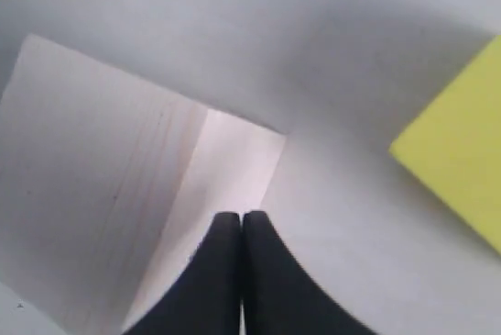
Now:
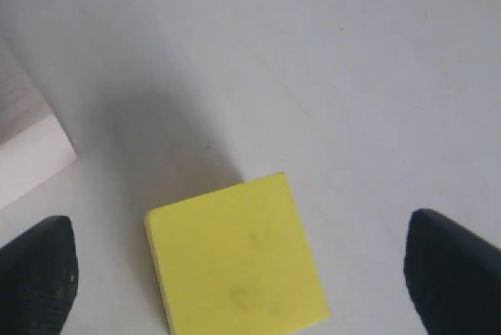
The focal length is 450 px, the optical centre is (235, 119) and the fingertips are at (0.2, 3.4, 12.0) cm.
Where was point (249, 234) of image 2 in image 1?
out of view
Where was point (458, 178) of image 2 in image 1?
out of view
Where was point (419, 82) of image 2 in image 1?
out of view
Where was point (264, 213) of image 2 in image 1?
out of view
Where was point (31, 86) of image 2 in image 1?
[176, 97]
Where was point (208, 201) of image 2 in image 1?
[463, 83]
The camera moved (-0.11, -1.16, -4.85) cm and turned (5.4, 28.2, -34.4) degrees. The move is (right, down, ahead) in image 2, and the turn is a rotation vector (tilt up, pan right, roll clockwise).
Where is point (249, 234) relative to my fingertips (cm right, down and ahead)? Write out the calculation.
Same point in image 1: out of view, so can't triangulate
Estimated depth ~ 18.2 cm
Right of the camera = (x - centre x) * depth / focal length = (249 - 235) * 18.2 / 450 = 0.6 cm
Down from the camera = (y - centre y) * depth / focal length = (234 - 119) * 18.2 / 450 = 4.7 cm
From the fingertips = (right, down, depth) - fingertips = (0.6, 4.7, 18.2) - (0.2, 3.4, 12.0) = (0.4, 1.3, 6.2) cm
Would the fingertips close on that exact spot? no
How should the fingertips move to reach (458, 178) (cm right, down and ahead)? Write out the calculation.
Same point in image 1: out of view, so can't triangulate
Estimated depth ~ 27.8 cm
Right of the camera ~ 13.6 cm
Down from the camera ~ 3.6 cm
From the fingertips = (right, down, depth) - fingertips = (13.6, 3.6, 27.8) - (0.2, 3.4, 12.0) = (13.4, 0.2, 15.8) cm
Would the fingertips close on that exact spot? no
